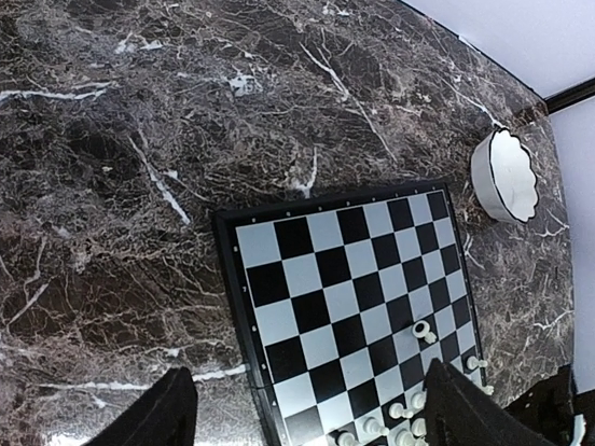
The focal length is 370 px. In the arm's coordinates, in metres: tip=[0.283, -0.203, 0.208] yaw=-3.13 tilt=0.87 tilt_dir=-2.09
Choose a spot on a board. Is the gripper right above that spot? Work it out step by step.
Board: at (331, 276)
Going straight down, the gripper lands at: (177, 331)
Error right in the image: about 0.127 m
Error up in the image: about 0.047 m
Image right, in the arm's axes = (cos(yaw), sin(yaw)) = (cos(-3.13), sin(-3.13)) = (-1.000, -0.012)
Image up, in the arm's axes = (-sin(yaw), cos(yaw)) = (0.012, -1.000)
Move = error right * image right + error up * image up = 0.127 * (-1.000, -0.012) + 0.047 * (0.012, -1.000) = (-0.126, -0.049) m
New position = tip + move = (0.283, -0.203) + (-0.126, -0.049) = (0.157, -0.252) m
Distance to move = sqrt((-0.126)^2 + (-0.049)^2) = 0.135 m
Lined up (within 0.02 m)? 0.135 >= 0.02, so no
